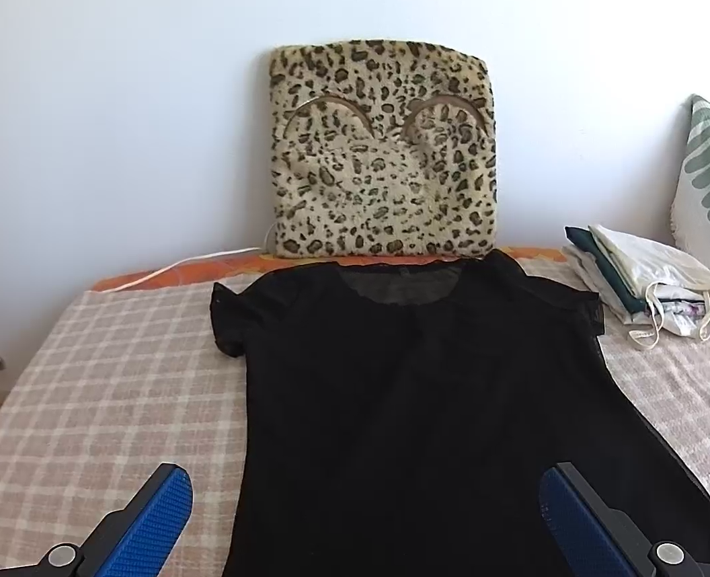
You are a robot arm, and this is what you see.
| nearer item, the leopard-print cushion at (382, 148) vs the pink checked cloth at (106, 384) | the pink checked cloth |
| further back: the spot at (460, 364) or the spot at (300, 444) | the spot at (460, 364) |
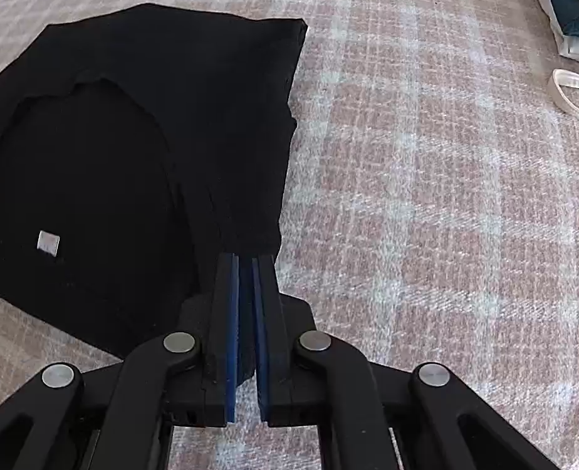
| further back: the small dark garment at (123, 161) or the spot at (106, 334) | the small dark garment at (123, 161) |
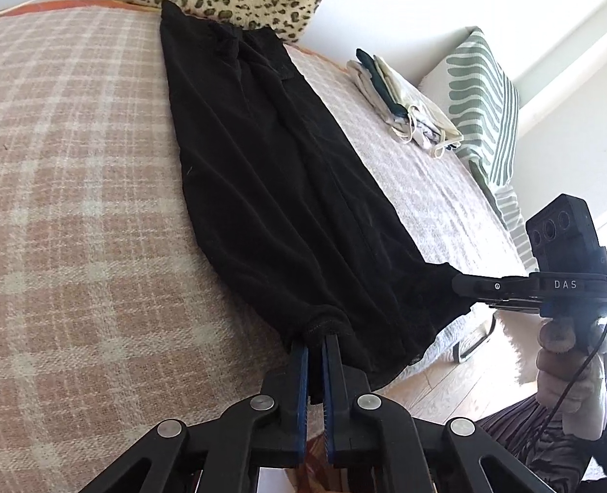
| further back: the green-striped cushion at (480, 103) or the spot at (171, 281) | the green-striped cushion at (480, 103) |
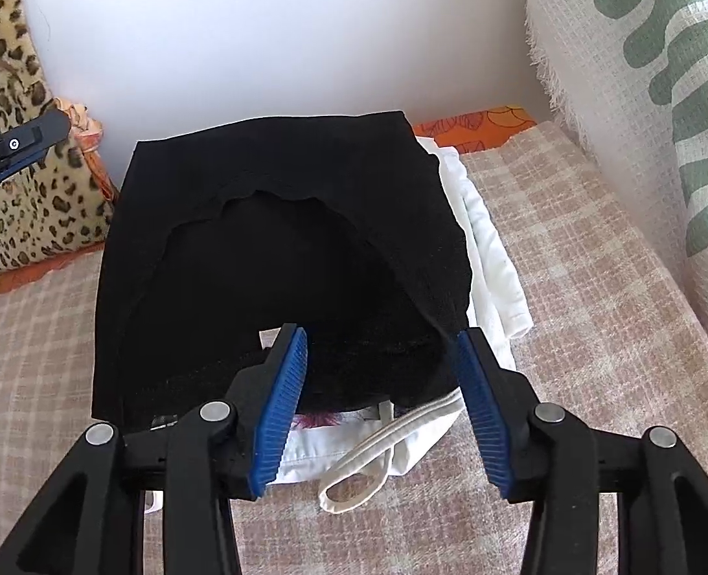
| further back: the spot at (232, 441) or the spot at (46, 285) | the spot at (46, 285) |
